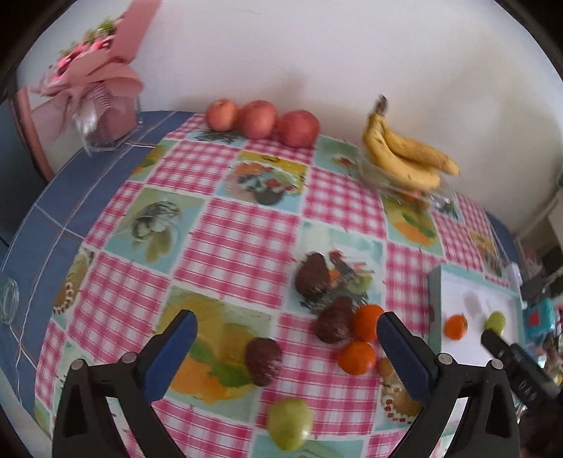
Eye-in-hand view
(1) Please report the distance between the lens and the spot at column 284, row 105.
Options: 206 millimetres | 376 millimetres
Solution: 376 millimetres
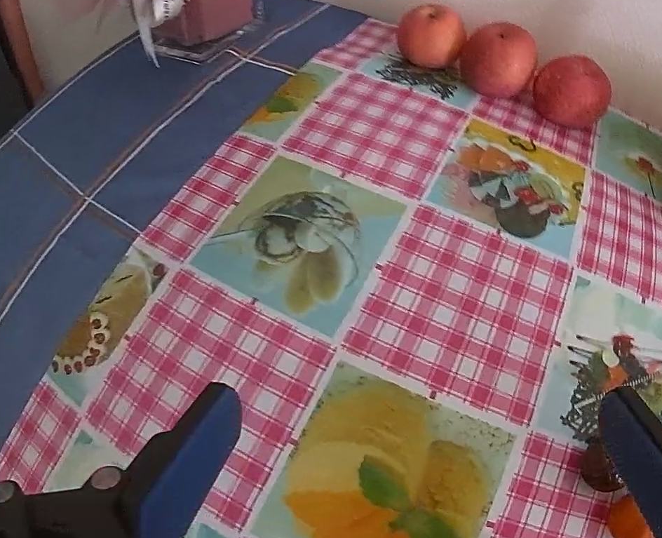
(2) Please report the distance between the lens and the spot at column 327, row 237.
Options: 191 millimetres | 290 millimetres | 126 millimetres | 83 millimetres
Solution: 290 millimetres
